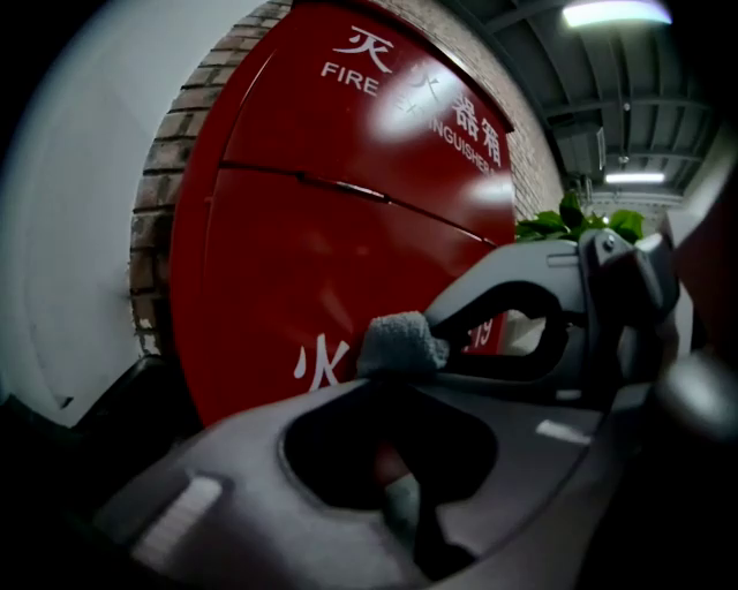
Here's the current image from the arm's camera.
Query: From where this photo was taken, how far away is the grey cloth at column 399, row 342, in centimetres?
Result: Its depth is about 8.4cm.
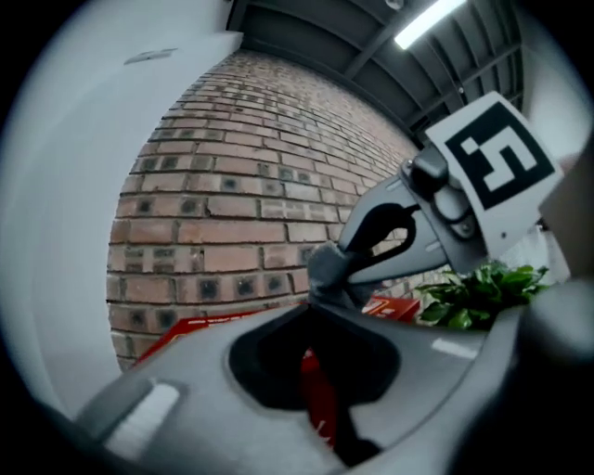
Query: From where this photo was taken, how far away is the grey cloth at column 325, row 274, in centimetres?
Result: Its depth is about 12.9cm.
